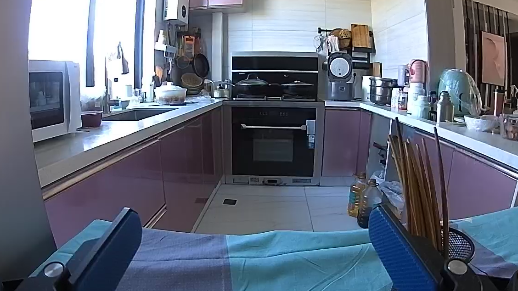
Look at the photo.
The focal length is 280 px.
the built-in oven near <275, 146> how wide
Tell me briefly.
Somewhere near 0.82 m.

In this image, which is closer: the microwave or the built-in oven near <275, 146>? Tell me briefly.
That would be the microwave.

